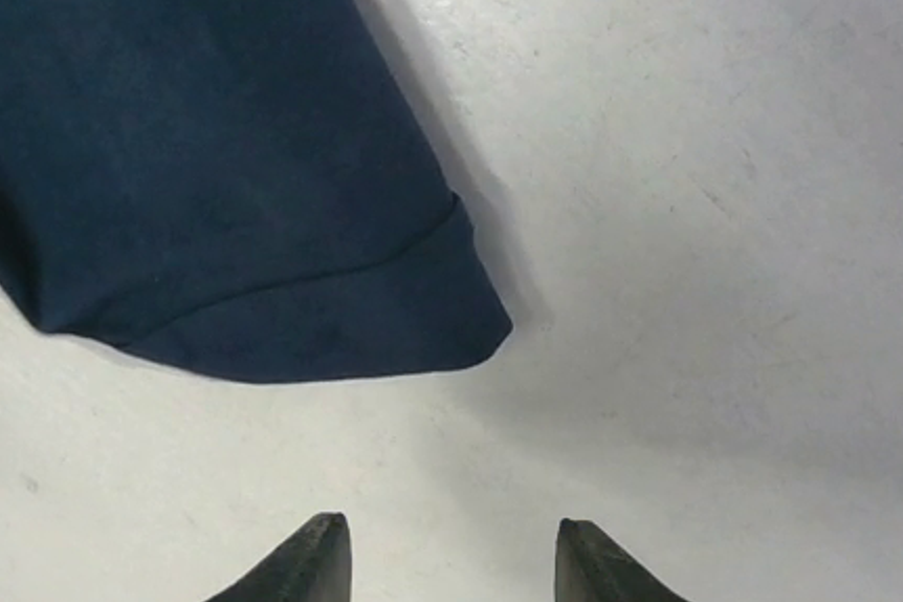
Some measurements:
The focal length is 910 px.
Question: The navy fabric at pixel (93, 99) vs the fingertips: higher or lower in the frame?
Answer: higher

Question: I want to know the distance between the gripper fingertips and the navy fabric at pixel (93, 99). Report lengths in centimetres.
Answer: 9.1

